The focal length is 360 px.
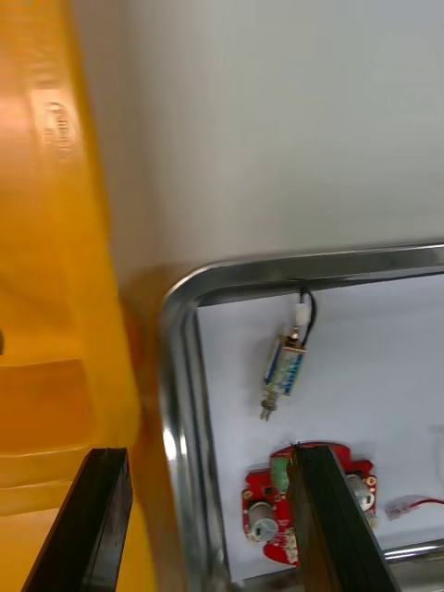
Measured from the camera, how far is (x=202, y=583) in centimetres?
22.8

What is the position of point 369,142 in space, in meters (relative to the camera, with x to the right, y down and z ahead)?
(0.080, -0.074, 0.185)

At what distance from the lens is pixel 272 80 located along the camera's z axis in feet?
0.565

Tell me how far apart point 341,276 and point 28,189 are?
15.5cm

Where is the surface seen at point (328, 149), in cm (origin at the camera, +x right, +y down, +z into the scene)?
(5.9, -7.0, 18.4)

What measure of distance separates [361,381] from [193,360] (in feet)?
0.347

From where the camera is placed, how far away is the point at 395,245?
0.202 m

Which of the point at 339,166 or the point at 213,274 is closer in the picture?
the point at 213,274

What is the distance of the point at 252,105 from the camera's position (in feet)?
0.572

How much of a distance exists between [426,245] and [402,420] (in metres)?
0.127

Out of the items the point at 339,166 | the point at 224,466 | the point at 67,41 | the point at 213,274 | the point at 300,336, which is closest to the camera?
the point at 67,41

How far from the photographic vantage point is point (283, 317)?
0.205 metres

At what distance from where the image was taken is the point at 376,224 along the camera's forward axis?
0.197 m

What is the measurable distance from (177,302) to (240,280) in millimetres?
31

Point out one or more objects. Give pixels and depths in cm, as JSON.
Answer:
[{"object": "metal tray", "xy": [176, 371], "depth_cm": 18.2}]

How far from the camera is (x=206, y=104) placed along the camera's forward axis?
0.172m

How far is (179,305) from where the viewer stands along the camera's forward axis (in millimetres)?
168

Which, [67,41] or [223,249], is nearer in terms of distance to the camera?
[67,41]
